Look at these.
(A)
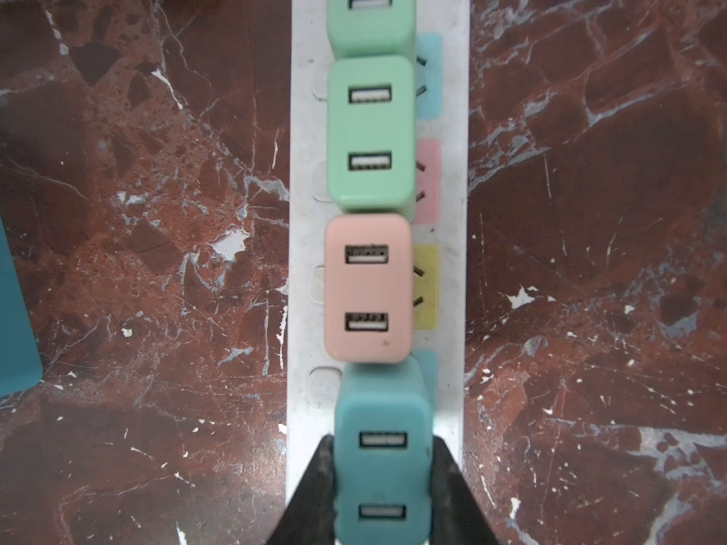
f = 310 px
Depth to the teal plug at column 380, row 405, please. approximately 8.0 centimeters
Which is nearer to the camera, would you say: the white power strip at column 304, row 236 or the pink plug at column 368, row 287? the pink plug
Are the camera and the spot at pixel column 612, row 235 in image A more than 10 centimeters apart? yep
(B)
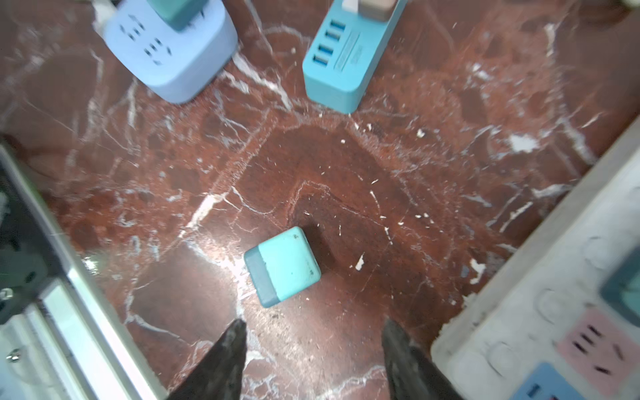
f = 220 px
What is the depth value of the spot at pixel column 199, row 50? approximately 19.3 centimeters
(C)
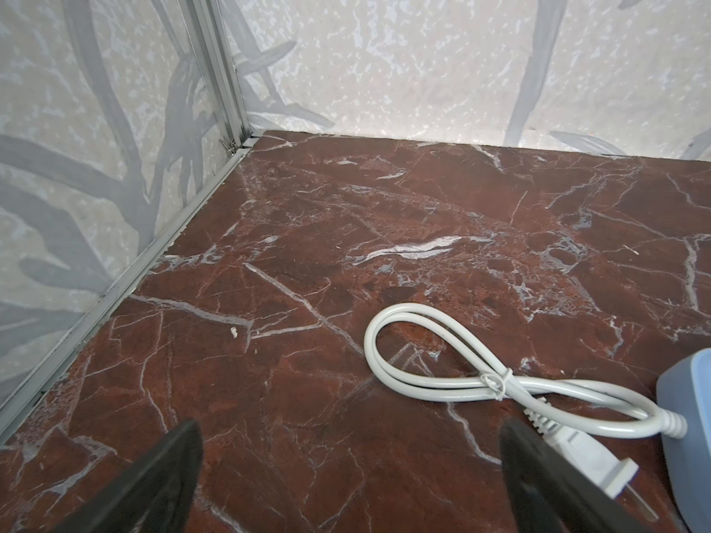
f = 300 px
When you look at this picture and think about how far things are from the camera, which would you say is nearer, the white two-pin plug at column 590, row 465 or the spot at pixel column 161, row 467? the spot at pixel column 161, row 467
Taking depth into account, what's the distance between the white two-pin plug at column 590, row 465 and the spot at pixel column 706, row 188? approximately 33.4 centimeters
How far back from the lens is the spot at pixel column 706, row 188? approximately 30.6 centimeters
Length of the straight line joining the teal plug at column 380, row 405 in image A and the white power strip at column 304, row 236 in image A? approximately 8.1 centimeters
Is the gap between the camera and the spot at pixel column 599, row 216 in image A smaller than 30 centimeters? yep
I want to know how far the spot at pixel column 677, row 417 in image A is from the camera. approximately 14.3 centimeters
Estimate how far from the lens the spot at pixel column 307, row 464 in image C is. approximately 15.9 centimeters
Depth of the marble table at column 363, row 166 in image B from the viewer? approximately 19.3 centimeters
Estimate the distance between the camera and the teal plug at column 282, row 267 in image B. approximately 16.2 centimeters
